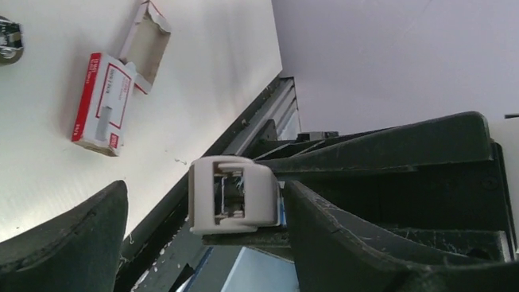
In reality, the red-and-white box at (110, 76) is 3.4 cm wide.
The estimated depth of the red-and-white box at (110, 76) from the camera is 24.7 cm.
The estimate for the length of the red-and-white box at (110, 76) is 6.9 cm.
